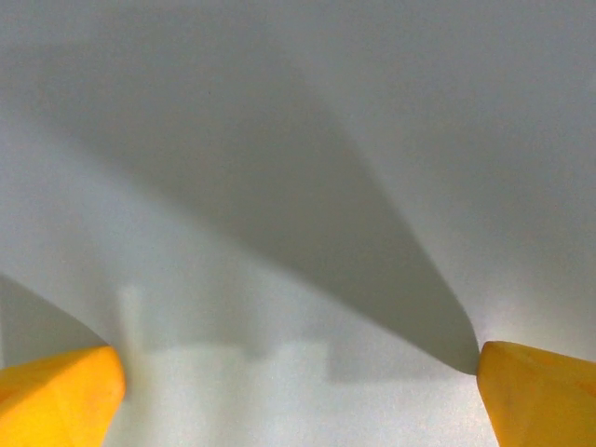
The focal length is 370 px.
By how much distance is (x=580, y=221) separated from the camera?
0.084 m

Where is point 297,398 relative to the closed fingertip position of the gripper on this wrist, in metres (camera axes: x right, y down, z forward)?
(0.000, 0.010, 0.003)

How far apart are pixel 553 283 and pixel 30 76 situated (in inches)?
4.98

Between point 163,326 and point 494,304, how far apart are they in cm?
8.2

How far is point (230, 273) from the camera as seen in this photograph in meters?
0.086

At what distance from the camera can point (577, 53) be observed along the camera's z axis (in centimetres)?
7.5

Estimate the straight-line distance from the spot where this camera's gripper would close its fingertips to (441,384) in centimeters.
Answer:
3.9

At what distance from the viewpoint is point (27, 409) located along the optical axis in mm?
64

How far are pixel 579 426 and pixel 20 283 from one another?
118mm

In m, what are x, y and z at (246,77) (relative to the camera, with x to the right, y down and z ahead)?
(-0.010, -0.030, 0.075)

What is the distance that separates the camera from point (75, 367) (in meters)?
0.077

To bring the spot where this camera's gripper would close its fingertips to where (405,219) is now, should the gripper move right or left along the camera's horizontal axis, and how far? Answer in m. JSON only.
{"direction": "right", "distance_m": 0.025}

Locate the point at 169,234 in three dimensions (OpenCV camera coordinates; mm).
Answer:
(-28, 2, 83)

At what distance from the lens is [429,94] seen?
76 mm

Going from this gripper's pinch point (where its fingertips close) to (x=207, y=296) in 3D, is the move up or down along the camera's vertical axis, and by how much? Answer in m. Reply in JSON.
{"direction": "up", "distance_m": 0.018}

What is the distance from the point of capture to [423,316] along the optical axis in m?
0.090

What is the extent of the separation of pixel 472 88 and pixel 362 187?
0.031 meters

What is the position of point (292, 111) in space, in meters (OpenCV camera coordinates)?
(0.000, -0.024, 0.077)

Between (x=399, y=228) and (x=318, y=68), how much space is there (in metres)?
0.039

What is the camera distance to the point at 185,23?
0.236ft

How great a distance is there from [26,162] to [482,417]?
12.9 centimetres

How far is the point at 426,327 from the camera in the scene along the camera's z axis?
0.298 ft
